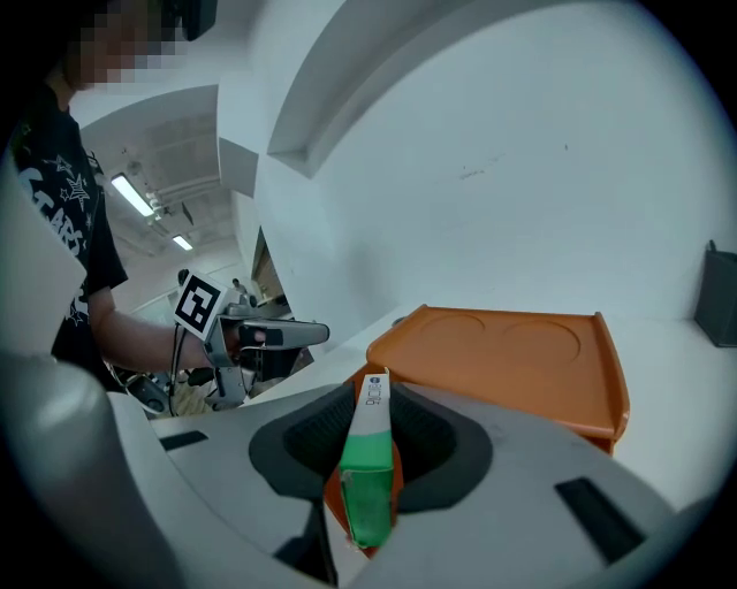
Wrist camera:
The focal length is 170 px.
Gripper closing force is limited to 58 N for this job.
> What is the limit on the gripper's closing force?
The gripper's closing force is limited to 58 N.
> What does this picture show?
A gripper holds a green and white box near an orange container with a lid on a white surface, while a person in a black T-shirt stands at the left with another handheld device.
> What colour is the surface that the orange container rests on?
White
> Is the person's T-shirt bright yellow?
No, the T-shirt is black with white designs.
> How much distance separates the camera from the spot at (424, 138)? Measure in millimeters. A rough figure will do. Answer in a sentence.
It's about 292 millimetres away.
